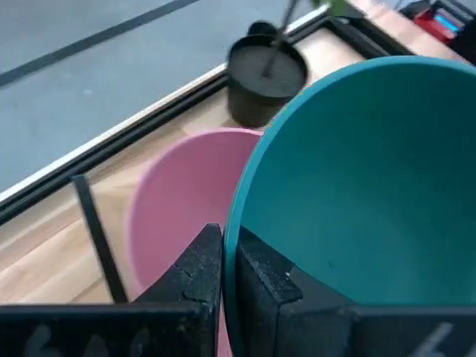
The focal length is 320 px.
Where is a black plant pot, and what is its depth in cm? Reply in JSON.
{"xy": [259, 94], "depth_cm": 43.4}
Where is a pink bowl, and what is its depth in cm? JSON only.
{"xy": [182, 199], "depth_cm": 23.1}
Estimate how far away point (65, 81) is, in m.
1.560
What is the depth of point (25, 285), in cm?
38.7
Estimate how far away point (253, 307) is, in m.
0.074
